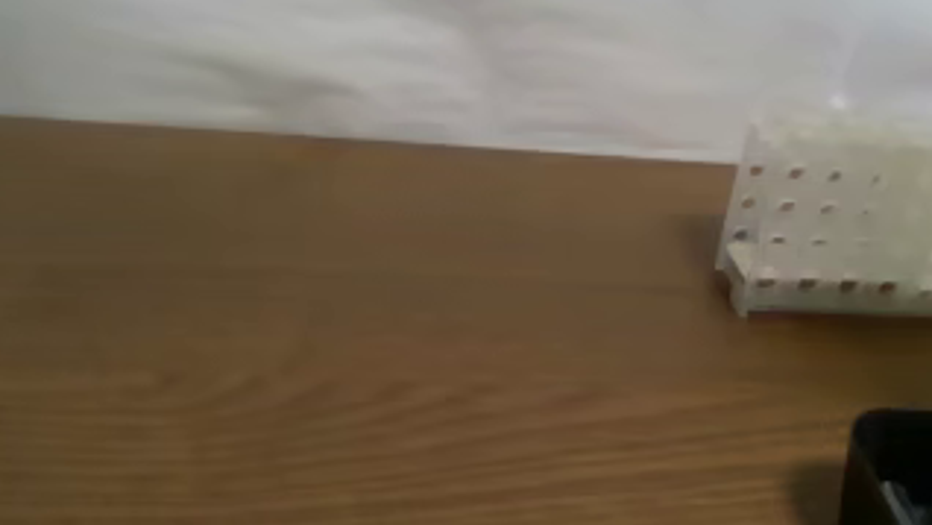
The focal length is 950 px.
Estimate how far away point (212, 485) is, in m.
0.342
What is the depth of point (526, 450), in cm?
37.8
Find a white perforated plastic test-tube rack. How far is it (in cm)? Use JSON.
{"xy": [912, 218], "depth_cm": 47.7}
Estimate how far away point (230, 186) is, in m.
0.549
